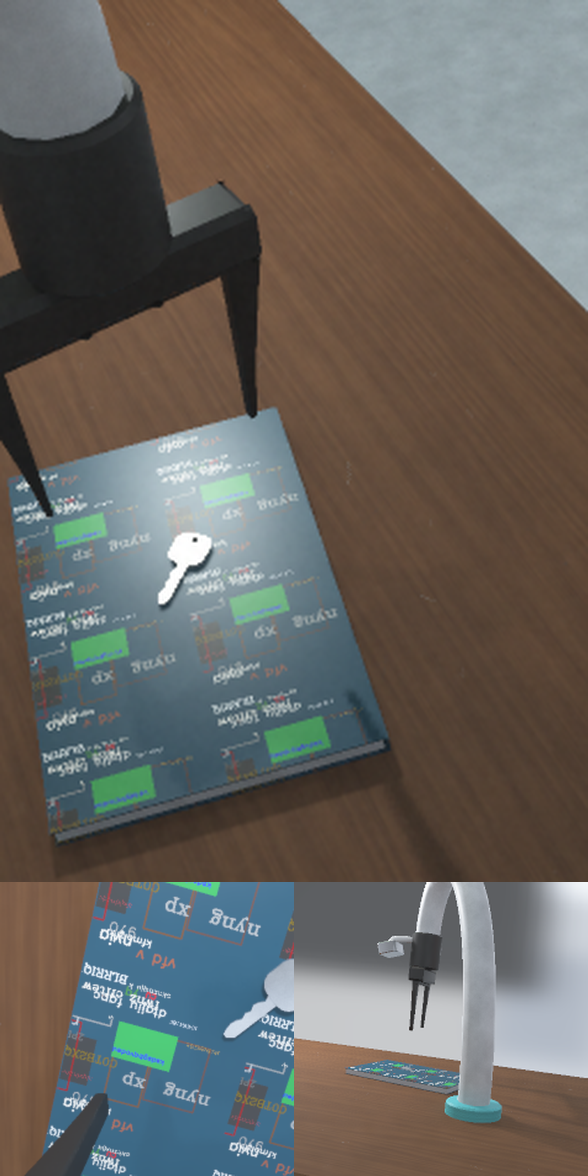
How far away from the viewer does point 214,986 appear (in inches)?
9.53

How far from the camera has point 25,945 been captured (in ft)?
0.864

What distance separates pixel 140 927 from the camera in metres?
0.240

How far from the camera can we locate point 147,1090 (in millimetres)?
261

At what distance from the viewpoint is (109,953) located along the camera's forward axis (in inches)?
9.67
